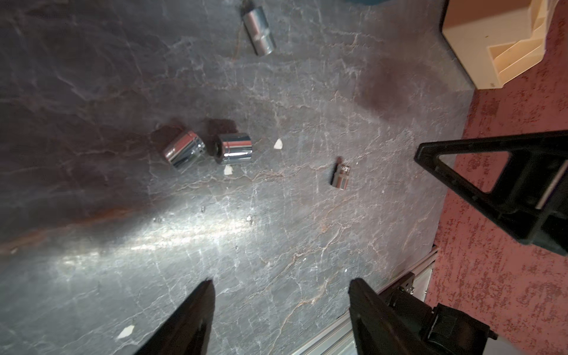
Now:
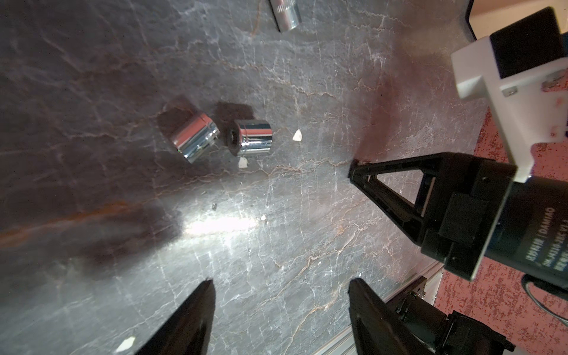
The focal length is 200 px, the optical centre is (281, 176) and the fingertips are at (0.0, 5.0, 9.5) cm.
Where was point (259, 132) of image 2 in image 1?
[240, 144]
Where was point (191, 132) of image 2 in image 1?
[180, 146]
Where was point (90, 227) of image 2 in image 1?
[95, 229]
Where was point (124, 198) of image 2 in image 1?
[123, 203]
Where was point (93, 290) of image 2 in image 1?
[97, 283]
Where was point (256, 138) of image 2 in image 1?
[237, 149]
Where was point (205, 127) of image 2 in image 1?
[192, 141]
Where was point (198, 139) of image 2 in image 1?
[186, 152]
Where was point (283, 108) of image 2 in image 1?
[263, 121]
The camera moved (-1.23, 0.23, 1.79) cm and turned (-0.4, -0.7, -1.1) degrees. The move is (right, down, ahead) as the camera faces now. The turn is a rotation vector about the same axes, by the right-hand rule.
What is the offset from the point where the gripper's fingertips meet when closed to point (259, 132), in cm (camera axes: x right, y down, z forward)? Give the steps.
Match in image 1: (240, 144)
Lens distortion: small
Without the rotation = (240, 144) rotated by (0.4, 0.7, 1.1) degrees = (243, 142)
Shift in x = 243 - 259 = -16 px
Pixels from centre = 243 - 281 = -38 px
Depth = (focal length * move right - pixels from centre * move ahead) / shift = (200 * (-1.23) - (-38) * 1.79) / (-16) = (-246 - (-68.02)) / (-16) = -177.98 / (-16) = 11.1 cm
Right of the camera = (x - centre x) * depth / focal length = (259 - 281) * 11.1 / 200 = -1.2 cm
Down from the camera = (y - centre y) * depth / focal length = (132 - 176) * 11.1 / 200 = -2.4 cm
Offset = (right, down, depth) - fingertips = (-1.2, -2.4, 11.1) - (0.0, 5.0, 9.5) = (-1.2, -7.4, 1.6) cm
Would the fingertips close on that exact spot? no
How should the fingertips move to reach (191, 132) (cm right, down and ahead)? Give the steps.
Match in image 1: (180, 146)
Lens distortion: small, but non-square pixels can throw off triangulation
Depth by eye: about 9.5 cm
Right of the camera = (x - centre x) * depth / focal length = (191 - 281) * 9.5 / 200 = -4.3 cm
Down from the camera = (y - centre y) * depth / focal length = (132 - 176) * 9.5 / 200 = -2.1 cm
Offset = (right, down, depth) - fingertips = (-4.3, -2.1, 9.5) - (0.0, 5.0, 9.5) = (-4.3, -7.1, 0.0) cm
Would the fingertips close on that exact spot? no
